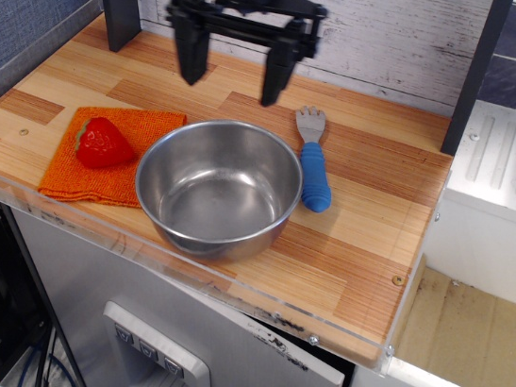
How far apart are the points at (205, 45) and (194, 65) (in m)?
0.017
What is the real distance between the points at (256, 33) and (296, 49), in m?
0.028
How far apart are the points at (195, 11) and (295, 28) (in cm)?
6.6
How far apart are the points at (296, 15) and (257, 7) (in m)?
0.024
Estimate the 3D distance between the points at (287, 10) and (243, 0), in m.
0.026
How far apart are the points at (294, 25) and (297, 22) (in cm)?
0.5
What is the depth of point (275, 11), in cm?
33.4
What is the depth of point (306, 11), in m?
0.332
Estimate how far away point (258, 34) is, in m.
0.352
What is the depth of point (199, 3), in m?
0.363
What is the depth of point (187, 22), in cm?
35.7
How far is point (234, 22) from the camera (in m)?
0.355
